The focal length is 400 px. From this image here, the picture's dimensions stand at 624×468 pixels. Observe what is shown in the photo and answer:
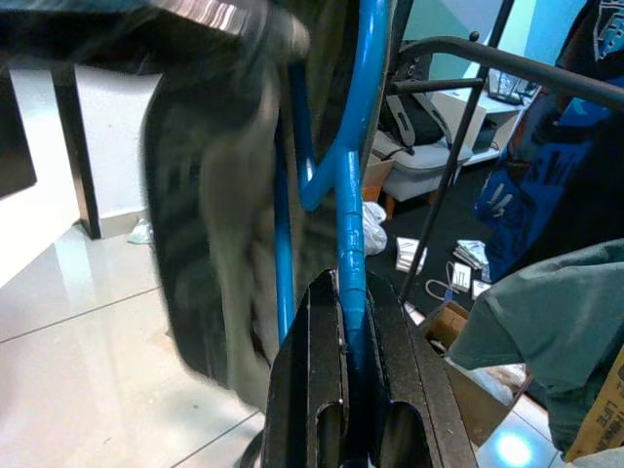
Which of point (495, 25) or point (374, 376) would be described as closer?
point (374, 376)

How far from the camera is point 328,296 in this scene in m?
0.08

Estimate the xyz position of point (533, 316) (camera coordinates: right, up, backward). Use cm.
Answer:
(18.8, -7.4, -33.2)

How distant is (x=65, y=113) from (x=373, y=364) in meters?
1.44

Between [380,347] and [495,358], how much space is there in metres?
0.36

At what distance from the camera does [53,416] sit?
0.90 metres

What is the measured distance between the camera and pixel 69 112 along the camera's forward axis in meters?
1.21

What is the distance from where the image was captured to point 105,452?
0.85 metres

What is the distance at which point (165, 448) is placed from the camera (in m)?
0.88

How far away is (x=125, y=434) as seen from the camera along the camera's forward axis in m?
0.89

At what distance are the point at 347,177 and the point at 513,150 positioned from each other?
23.87 inches

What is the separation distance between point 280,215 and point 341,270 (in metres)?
0.07

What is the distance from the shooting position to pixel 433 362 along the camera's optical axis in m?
0.07

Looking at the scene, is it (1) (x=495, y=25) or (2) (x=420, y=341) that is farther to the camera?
(1) (x=495, y=25)

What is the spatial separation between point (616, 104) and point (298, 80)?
1.012 feet

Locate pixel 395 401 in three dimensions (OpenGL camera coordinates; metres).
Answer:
(0.014, -0.028, -0.063)

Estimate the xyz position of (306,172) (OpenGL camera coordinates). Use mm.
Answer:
(-2, 19, -129)

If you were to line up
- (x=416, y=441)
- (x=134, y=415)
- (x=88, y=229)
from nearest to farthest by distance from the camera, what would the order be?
(x=416, y=441) → (x=134, y=415) → (x=88, y=229)

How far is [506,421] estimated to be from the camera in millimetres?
1056

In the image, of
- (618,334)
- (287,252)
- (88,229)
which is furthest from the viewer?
(88,229)

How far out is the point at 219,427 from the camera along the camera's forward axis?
36.73 inches

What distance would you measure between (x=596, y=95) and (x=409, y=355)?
35.5 centimetres

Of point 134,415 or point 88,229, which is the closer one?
point 134,415
